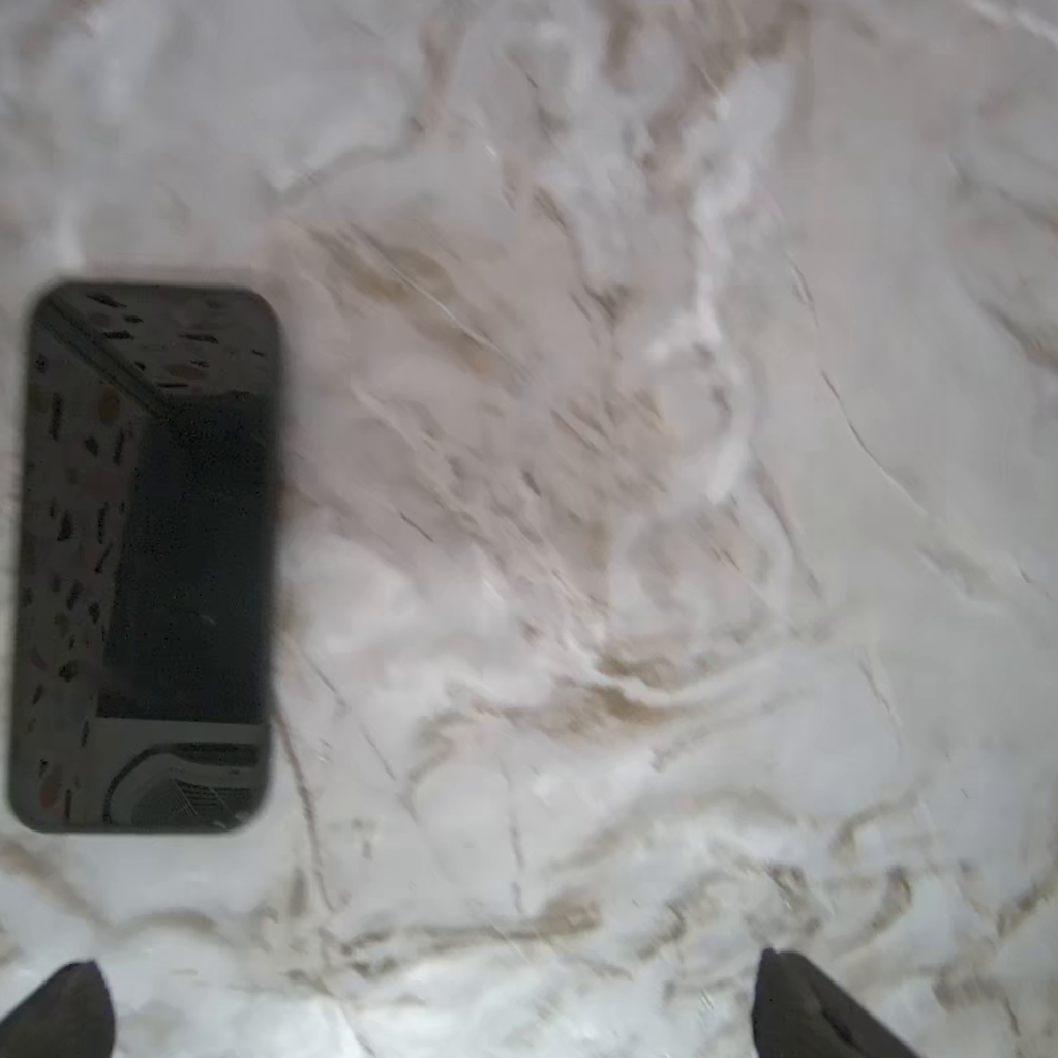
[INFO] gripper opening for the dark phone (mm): 76
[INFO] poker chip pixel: poker chip not visible
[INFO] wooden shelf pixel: wooden shelf not visible
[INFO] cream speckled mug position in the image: not in the image
